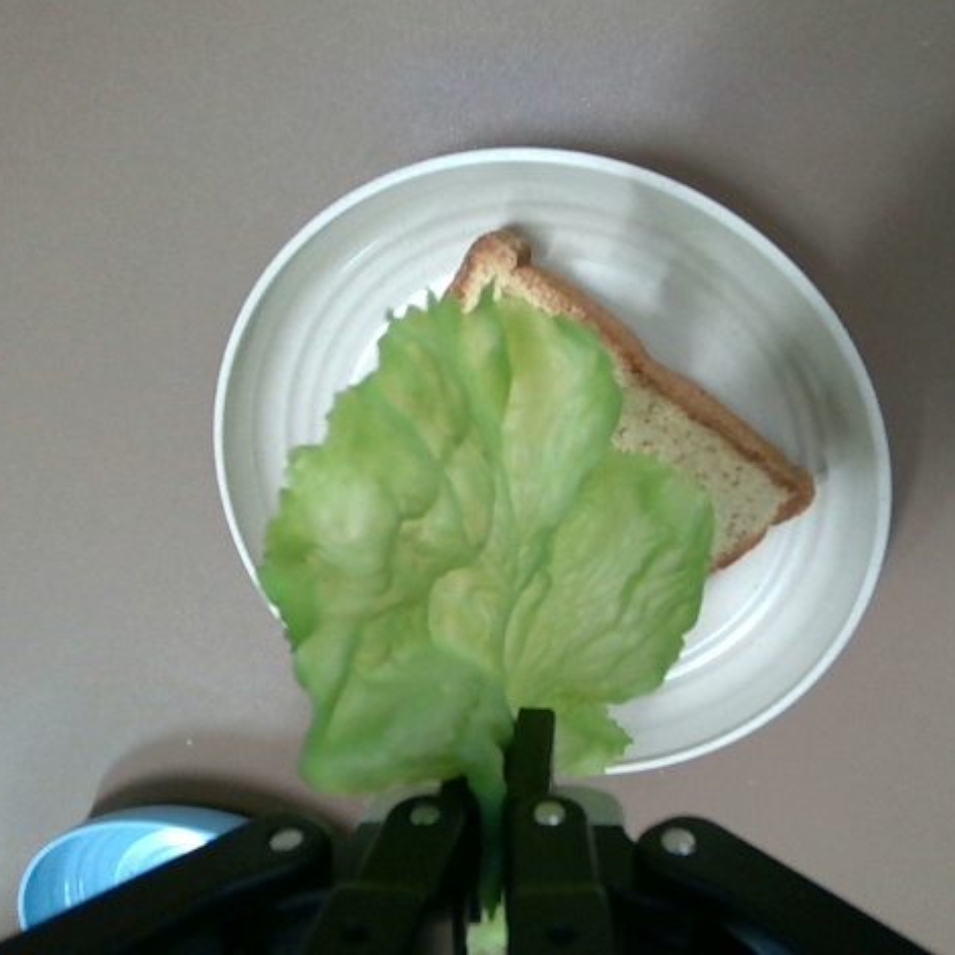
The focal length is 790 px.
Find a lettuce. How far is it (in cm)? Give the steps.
Position in the image: (473, 564)
Edges: (446, 777), (529, 308)
Size in the image = sqrt((529 - 446)^2 + (777 - 308)^2) = 476 px
Real size: about 8.0 cm
Depth = focal length * real size / size in the image = 790 * 8.0 / 476 = 13.3 cm
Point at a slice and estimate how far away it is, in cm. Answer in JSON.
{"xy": [676, 422], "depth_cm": 21.7}
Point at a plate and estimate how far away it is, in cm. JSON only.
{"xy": [704, 286], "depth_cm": 21.2}
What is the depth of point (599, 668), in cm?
15.0
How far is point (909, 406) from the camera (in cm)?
22.3
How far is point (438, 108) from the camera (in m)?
0.21
